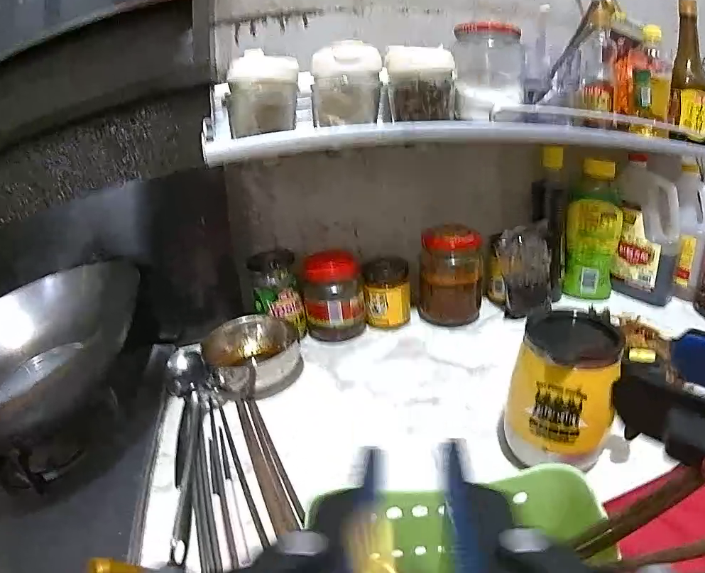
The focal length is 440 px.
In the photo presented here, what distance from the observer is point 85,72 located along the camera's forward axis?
1.438 feet

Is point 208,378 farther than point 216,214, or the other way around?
point 216,214

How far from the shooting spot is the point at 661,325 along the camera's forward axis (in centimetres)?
56.7

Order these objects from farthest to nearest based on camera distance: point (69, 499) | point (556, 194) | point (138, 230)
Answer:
point (556, 194) → point (138, 230) → point (69, 499)

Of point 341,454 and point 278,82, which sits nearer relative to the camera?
point 341,454

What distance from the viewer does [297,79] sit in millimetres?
454

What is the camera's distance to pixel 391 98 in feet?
1.582

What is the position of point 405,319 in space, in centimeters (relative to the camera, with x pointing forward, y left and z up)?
(62.9, -7.6, -4.7)

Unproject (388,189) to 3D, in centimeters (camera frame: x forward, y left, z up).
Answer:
(60.9, -4.9, 13.8)

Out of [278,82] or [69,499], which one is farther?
[278,82]

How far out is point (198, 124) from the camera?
0.527m

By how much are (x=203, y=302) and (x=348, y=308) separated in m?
0.215

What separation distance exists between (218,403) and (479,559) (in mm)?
474

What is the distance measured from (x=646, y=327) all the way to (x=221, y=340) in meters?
0.572

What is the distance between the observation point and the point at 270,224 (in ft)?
1.968

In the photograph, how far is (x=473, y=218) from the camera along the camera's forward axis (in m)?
0.645

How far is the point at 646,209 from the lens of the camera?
602 millimetres

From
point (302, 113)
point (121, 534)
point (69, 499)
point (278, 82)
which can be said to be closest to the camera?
point (121, 534)

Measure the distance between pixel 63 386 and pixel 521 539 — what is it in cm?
38.9

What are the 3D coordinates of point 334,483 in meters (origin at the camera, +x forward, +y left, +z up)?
(0.369, 0.019, -0.178)

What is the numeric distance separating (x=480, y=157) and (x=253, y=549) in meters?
0.572

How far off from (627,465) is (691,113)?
56.2 cm

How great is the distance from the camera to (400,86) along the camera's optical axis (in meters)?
0.472
